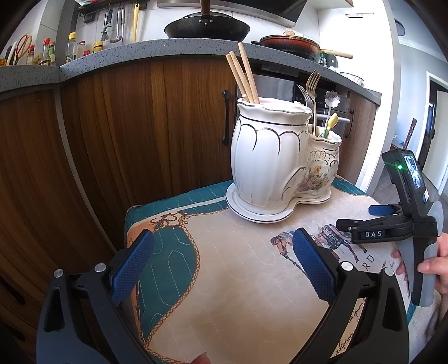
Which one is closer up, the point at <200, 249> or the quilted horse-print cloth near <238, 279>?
The quilted horse-print cloth near <238, 279>, I think.

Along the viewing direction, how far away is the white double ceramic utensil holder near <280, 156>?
Looks like 15.9 centimetres.

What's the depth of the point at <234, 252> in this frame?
Depth: 18.7 centimetres.

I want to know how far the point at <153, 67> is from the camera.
About 30.5 centimetres.

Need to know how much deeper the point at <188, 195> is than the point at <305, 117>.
The point at <188, 195> sits 11.5 centimetres further back.

